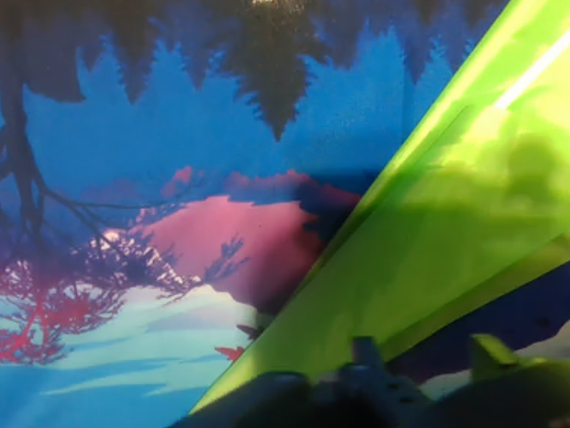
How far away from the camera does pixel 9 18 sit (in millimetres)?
400

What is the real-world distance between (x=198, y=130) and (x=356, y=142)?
3.75 inches

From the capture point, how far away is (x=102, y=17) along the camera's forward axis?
0.399 m

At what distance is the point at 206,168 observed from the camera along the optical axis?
417 mm

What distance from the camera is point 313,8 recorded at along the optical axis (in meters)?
0.394

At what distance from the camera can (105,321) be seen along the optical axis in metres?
0.440

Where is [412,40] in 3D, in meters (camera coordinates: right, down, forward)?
(0.075, -0.102, 0.397)

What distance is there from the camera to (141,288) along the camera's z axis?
43.4cm

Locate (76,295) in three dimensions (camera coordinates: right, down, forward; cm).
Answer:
(-13.1, 5.1, 43.7)

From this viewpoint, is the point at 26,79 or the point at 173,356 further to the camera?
the point at 173,356

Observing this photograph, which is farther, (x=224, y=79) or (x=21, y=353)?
(x=21, y=353)

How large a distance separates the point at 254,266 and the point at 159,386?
3.99 inches

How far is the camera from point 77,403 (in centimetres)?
45.2

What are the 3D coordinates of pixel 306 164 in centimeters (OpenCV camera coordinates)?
(1.3, -3.0, 41.4)

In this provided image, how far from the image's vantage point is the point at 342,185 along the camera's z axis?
0.416m

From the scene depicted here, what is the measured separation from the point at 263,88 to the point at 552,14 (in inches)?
6.88

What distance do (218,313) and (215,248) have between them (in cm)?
4.3

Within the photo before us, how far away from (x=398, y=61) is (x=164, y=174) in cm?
15.7

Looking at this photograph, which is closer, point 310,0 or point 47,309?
point 310,0

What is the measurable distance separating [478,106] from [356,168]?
8.2 cm

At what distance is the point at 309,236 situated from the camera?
1.391 feet
